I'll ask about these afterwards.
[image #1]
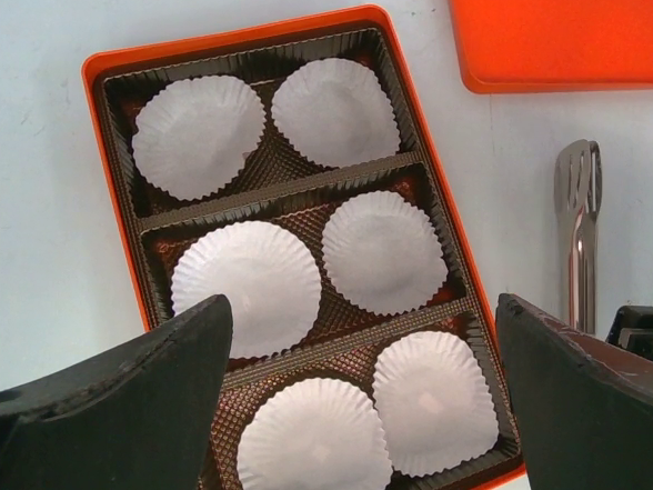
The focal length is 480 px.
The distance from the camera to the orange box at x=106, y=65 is 0.309 metres.
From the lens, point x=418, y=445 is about 0.312 metres away.
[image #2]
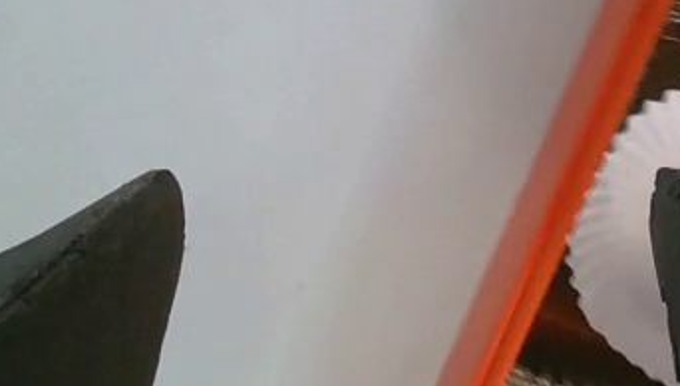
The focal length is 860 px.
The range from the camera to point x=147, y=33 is 0.253 metres.
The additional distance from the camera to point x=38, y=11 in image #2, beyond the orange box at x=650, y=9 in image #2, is 0.055 metres.
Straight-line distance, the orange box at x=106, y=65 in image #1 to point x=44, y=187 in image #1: 0.095 metres.
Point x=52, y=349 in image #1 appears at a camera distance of 0.321 metres.
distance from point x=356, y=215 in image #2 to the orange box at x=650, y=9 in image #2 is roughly 0.106 metres
